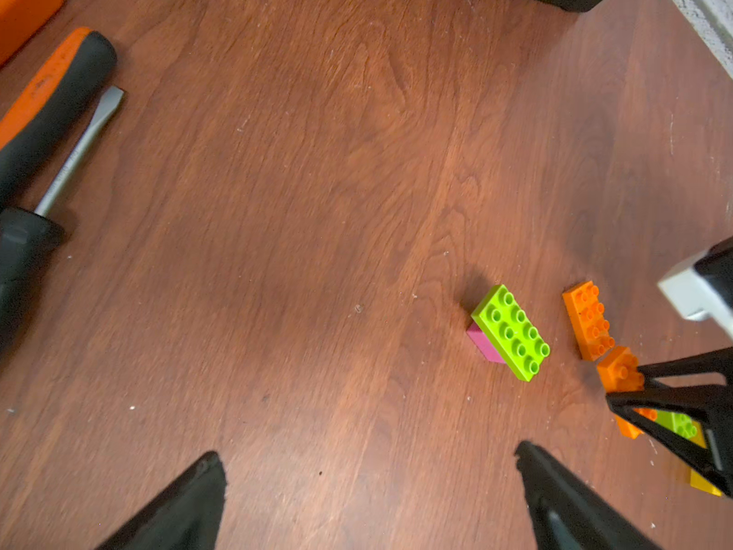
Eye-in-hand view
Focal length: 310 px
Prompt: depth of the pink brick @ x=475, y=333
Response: 23.3 centimetres

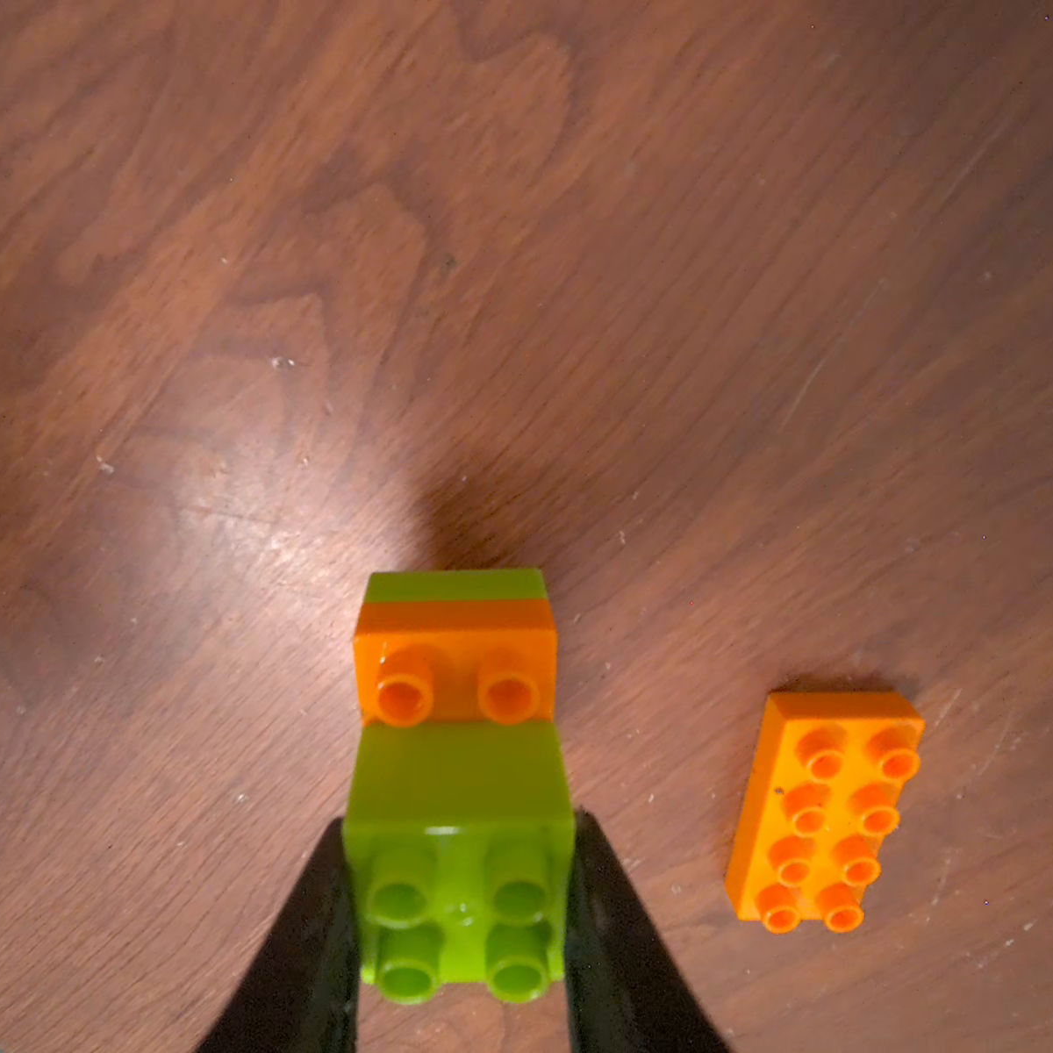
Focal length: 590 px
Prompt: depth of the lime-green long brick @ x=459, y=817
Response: 8.1 centimetres

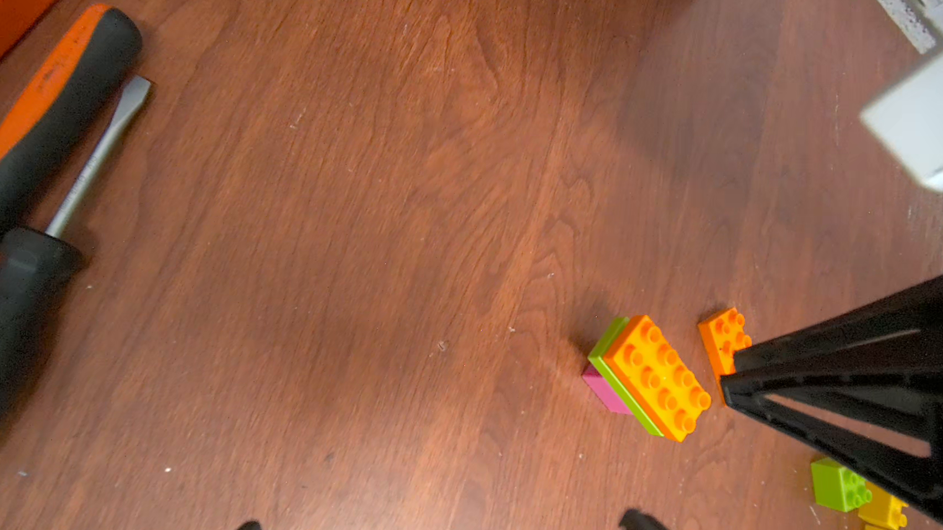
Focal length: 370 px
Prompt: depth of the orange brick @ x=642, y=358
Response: 20.5 centimetres

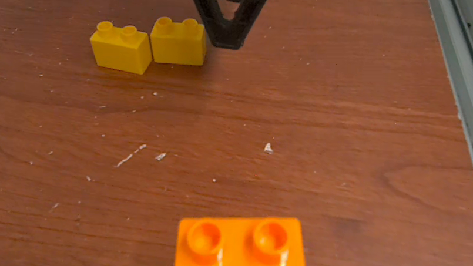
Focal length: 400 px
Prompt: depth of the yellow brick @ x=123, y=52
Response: 23.5 centimetres

